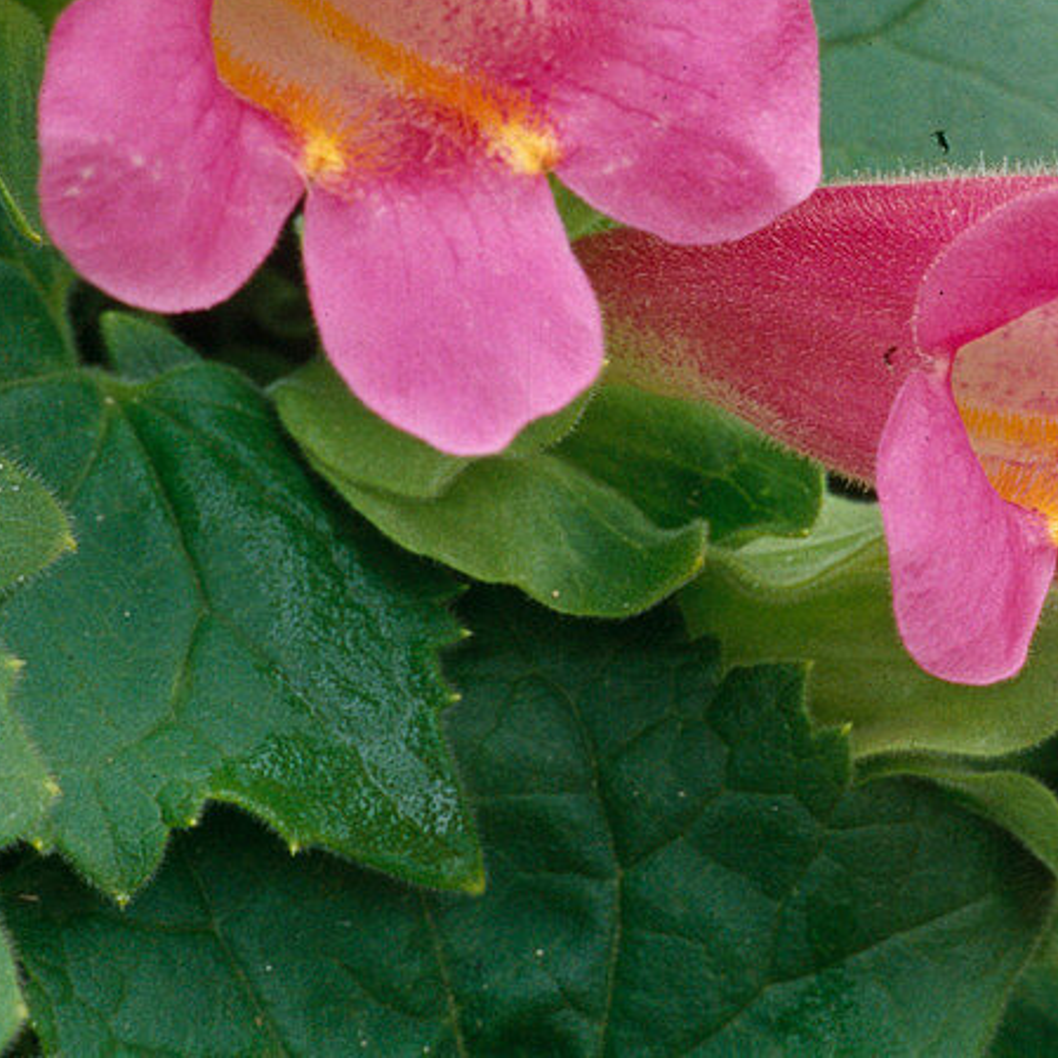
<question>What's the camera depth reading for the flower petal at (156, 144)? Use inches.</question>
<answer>8.3</answer>
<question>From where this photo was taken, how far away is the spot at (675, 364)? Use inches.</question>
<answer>9.7</answer>
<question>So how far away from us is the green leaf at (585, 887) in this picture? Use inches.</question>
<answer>10.0</answer>
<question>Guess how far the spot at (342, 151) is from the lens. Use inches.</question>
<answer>8.9</answer>
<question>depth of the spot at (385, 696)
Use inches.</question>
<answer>9.5</answer>
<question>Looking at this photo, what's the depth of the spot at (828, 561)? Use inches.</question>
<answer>9.9</answer>
